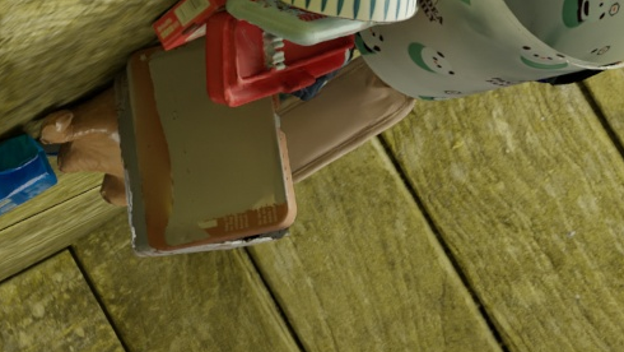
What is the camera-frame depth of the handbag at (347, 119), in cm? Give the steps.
Opposite edges: (292, 175), (414, 99)
Physical size across the view ≈ 18.0 cm
Size in the image = √((414 - 292)² + (175 - 99)²) = 144 px
Focal length ≈ 1170 px
Distance = focal length · physical size / size in the image = 1170 · 18.0 / 144 = 146.2 cm
